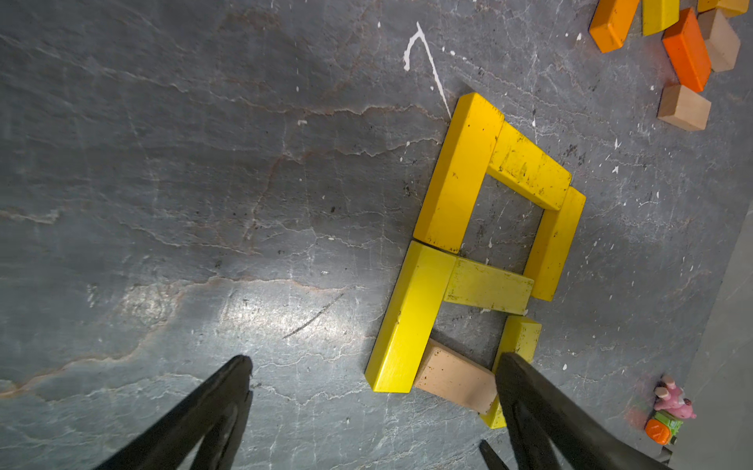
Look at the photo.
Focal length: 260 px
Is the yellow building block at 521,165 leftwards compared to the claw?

no

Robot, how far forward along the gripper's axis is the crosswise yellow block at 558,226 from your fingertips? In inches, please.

It's 5.1 in.

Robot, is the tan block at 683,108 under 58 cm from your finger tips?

yes

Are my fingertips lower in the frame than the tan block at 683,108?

Yes.

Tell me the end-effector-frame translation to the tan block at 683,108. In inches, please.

Using the gripper's own axes, the move from the fingertips to the tan block at 683,108 is 12.9 in to the right, 2.6 in up and 9.4 in forward.

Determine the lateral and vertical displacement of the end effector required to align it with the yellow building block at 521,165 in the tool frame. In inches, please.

The gripper should go 4.1 in to the right and 1.6 in up.

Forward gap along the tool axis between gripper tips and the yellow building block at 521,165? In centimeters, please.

Roughly 12.0 cm ahead of the tips.

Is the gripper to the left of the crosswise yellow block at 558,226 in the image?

yes

